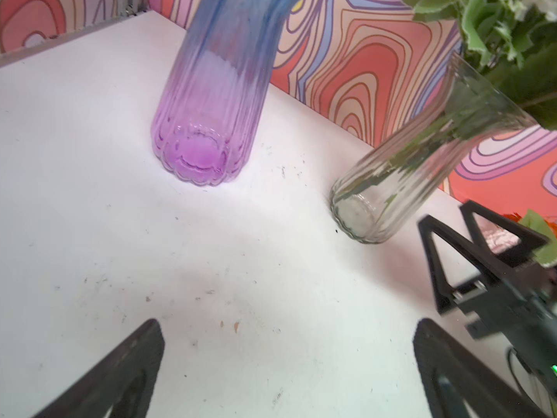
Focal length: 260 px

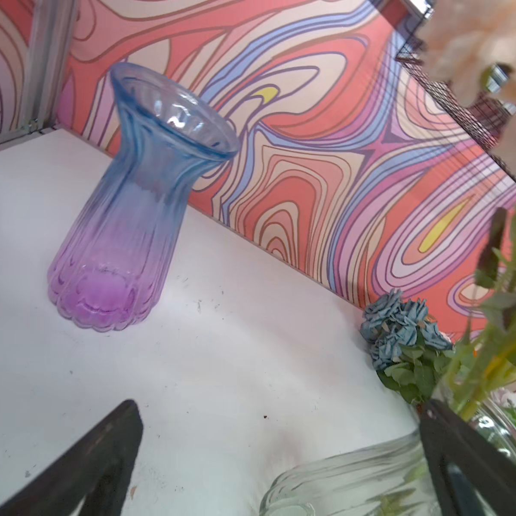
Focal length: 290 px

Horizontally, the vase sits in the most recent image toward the left.
